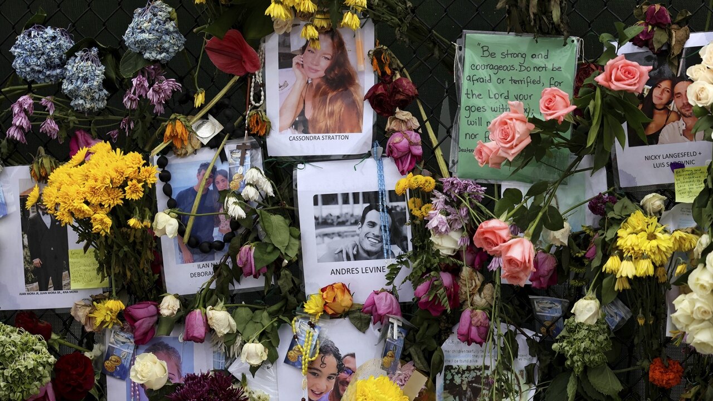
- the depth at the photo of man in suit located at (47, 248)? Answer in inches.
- Approximately 88.0 inches.
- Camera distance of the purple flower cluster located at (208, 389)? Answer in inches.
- Approximately 78.7 inches.
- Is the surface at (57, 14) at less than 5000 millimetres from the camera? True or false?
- True.
